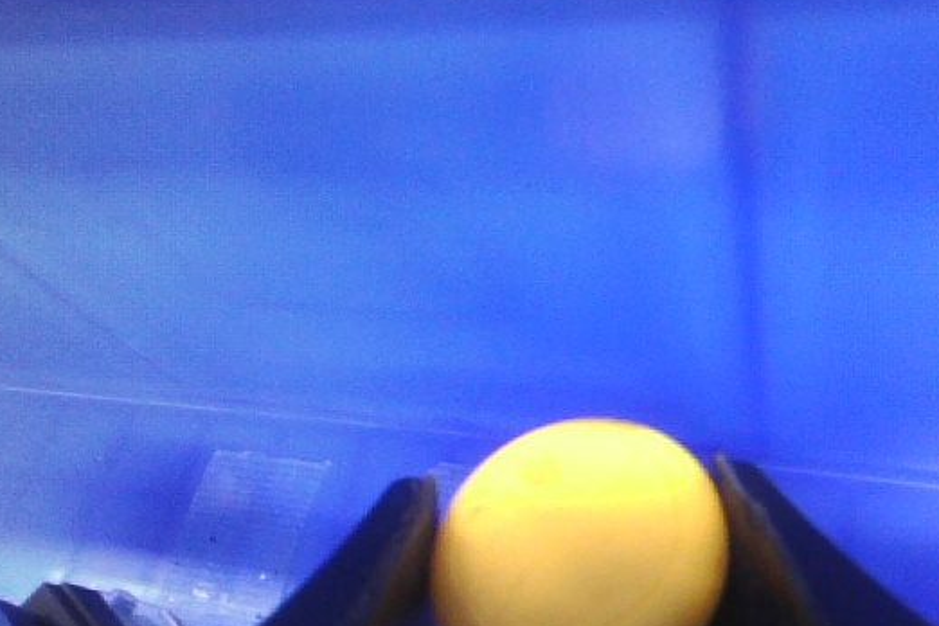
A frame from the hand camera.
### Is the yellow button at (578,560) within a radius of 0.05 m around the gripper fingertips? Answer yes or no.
yes

